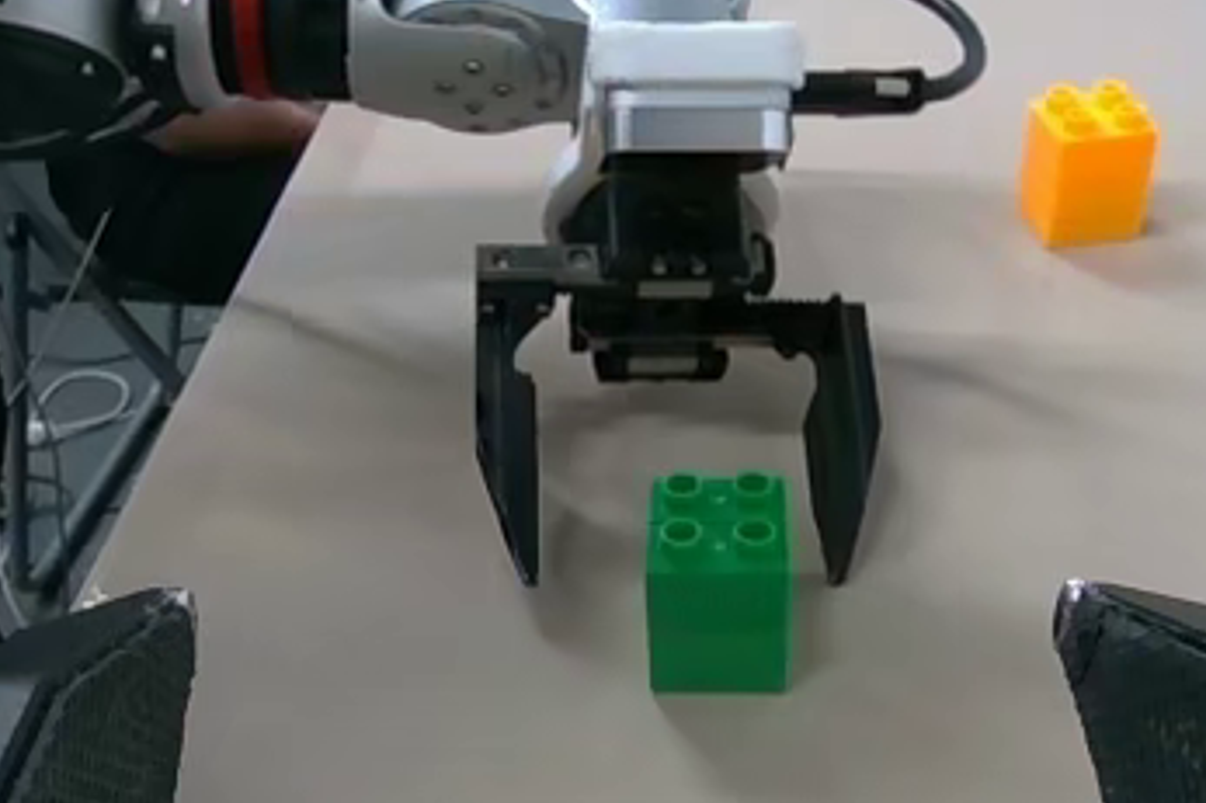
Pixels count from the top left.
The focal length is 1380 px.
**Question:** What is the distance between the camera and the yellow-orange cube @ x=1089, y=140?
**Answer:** The yellow-orange cube @ x=1089, y=140 sits about 0.409 m away.

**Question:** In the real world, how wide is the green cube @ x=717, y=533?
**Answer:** That'd be about 0.029 m.

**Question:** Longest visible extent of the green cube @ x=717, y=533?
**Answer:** My estimate is 0.046 m.

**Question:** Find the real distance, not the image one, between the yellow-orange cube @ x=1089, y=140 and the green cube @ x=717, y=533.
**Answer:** Looks like 0.211 m.

